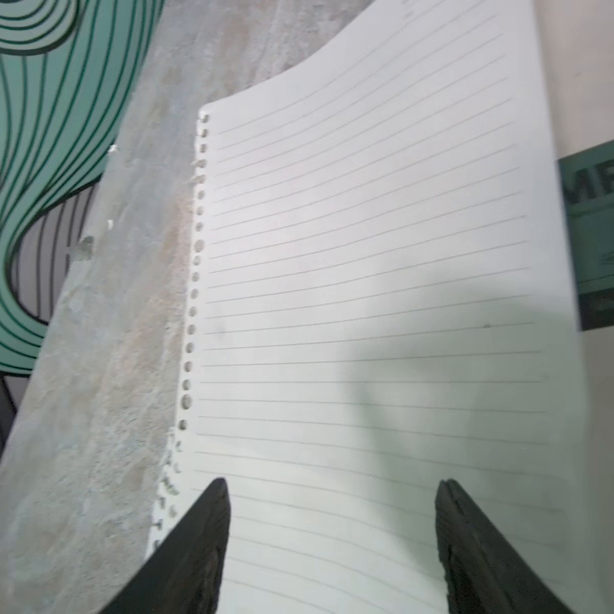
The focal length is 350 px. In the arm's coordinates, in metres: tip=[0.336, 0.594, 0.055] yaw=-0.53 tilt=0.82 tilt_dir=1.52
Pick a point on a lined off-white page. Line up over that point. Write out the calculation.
Lined off-white page: pixel (382, 356)
Spot straight below the gripper: (381, 470)
Error right in the image ≈ 0.003 m
Error up in the image ≈ 0.041 m
Image right, in the arm's axes = (cos(yaw), sin(yaw)) = (cos(-0.53), sin(-0.53)) = (0.863, -0.506)
Image up, in the arm's axes = (-sin(yaw), cos(yaw)) = (0.506, 0.863)
Move = error right × image right + error up × image up = 0.003 × (0.863, -0.506) + 0.041 × (0.506, 0.863) = (0.023, 0.034) m
Target = tip + move = (0.336, 0.594) + (0.023, 0.034) = (0.359, 0.628) m
Length of the move = √(0.023² + 0.034²) = 0.041 m
Lined up before moving (within 0.02 m)? 0.041 ≥ 0.02, so no
